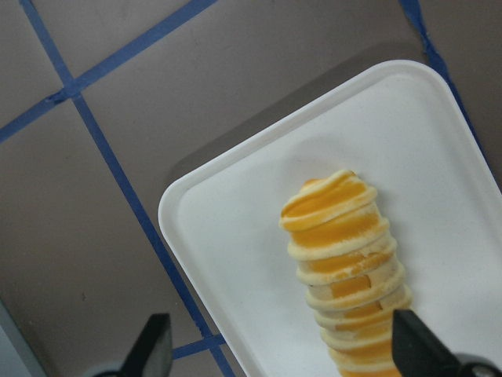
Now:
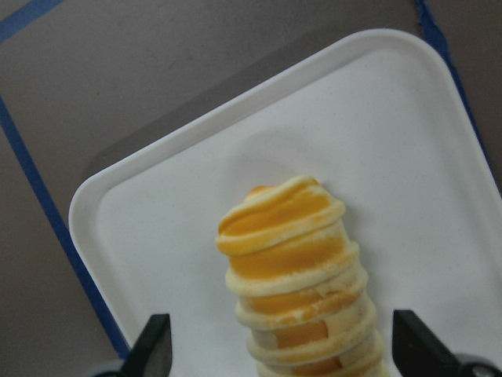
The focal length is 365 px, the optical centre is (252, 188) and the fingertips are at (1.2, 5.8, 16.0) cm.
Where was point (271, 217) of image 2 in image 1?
[324, 200]
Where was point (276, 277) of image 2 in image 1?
[331, 244]
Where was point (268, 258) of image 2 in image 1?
[323, 230]
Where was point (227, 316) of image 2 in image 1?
[285, 283]
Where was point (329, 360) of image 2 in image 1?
[372, 303]
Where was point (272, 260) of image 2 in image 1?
[326, 232]
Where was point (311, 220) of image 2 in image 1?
[354, 201]
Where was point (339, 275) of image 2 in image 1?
[376, 240]
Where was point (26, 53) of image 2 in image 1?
[118, 88]
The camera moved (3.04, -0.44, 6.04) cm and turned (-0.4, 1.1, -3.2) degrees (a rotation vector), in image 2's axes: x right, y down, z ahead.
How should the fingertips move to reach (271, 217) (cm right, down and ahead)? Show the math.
Same point in image 1: (324, 200)
Lens distortion: small
Corrected for the turn = (324, 200) rotated by (0.4, -1.1, 3.2) degrees = (316, 201)
Shift in x = 316 − 271 = 45 px
Pixels from centre = 316 − 252 = 64 px
Depth = (focal length × move right − pixels from centre × move ahead) ÷ shift = (365 × 3.04 − 64 × 6.04) ÷ 45 = (1109.6 − 386.56) ÷ 45 = 723.04 ÷ 45 = 16.1 cm
Right of the camera = (x − centre x) × depth ÷ focal length = (271 − 252) × 16.1 ÷ 365 = 0.8 cm
Down from the camera = (y − centre y) × depth ÷ focal length = (217 − 188) × 16.1 ÷ 365 = 1.3 cm
Offset = (right, down, depth) − fingertips = (0.8, 1.3, 16.1) − (1.2, 5.8, 16.0) = (-0.4, -4.5, 0.1) cm
Would the fingertips close on that exact spot? no
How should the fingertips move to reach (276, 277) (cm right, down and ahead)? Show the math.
Same point in image 1: (331, 244)
Lens distortion: small
Corrected for the turn = (331, 244) rotated by (0.4, -1.1, 3.2) degrees = (320, 245)
Shift in x = 320 − 276 = 44 px
Pixels from centre = 320 − 252 = 68 px
Depth = (focal length × move right − pixels from centre × move ahead) ÷ shift = (365 × 3.04 − 68 × 6.04) ÷ 44 = (1109.6 − 410.72) ÷ 44 = 698.88 ÷ 44 = 15.9 cm
Right of the camera = (x − centre x) × depth ÷ focal length = (276 − 252) × 15.9 ÷ 365 = 1.0 cm
Down from the camera = (y − centre y) × depth ÷ focal length = (277 − 188) × 15.9 ÷ 365 = 3.9 cm
Offset = (right, down, depth) − fingertips = (1.0, 3.9, 15.9) − (1.2, 5.8, 16.0) = (-0.2, -1.9, -0.1) cm
Would the fingertips close on that exact spot? no
